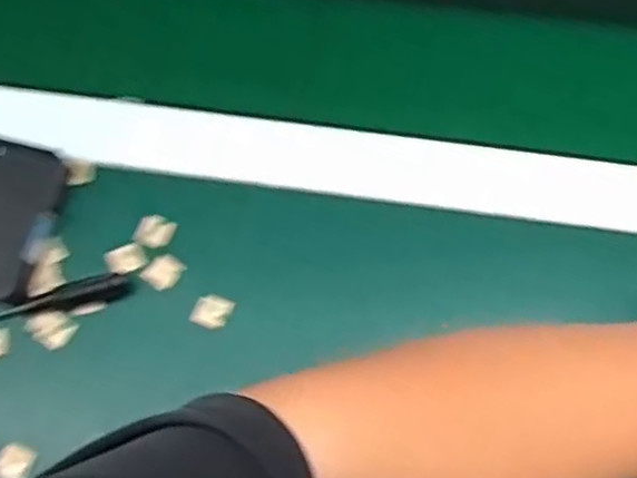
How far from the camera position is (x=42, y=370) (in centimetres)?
44.0

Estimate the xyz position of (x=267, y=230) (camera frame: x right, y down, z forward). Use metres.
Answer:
(-0.032, -0.004, 0.509)

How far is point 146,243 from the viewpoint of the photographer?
455 mm

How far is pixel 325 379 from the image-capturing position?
0.287m

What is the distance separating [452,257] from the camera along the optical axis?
57.2 centimetres

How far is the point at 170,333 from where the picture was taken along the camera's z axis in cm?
48.4

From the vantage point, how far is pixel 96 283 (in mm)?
437

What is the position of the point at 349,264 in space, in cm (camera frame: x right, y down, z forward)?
(2.2, 1.9, 54.8)

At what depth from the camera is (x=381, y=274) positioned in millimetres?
561

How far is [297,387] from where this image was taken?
0.281 m

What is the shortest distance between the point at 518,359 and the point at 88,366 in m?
0.253

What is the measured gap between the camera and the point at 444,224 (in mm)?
562

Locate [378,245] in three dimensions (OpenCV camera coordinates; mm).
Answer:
(42, 6, 553)
